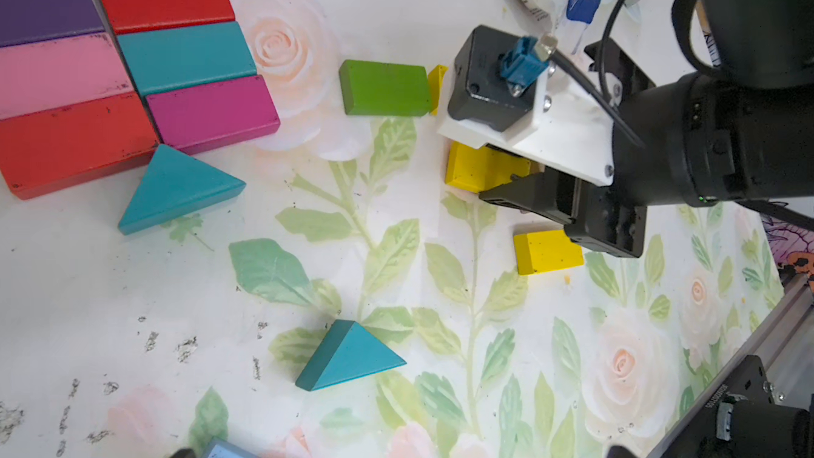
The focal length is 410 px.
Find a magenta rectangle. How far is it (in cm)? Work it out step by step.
Position in the image: (218, 113)
Opposite edges: (157, 128), (272, 100)
Size in pixels = sqrt((272 - 157)^2 + (128 - 100)^2) = 118 px
Physical size ≈ 5.9 cm
Distance = focal length * physical size / size in pixels = 410 * 5.9 / 118 = 20.5 cm
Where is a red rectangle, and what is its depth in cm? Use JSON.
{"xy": [149, 0], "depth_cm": 20.9}
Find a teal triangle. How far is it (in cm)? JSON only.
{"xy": [182, 184], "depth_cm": 19.2}
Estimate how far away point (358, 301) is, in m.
0.256
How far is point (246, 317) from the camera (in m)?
0.224
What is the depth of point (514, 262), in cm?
32.2
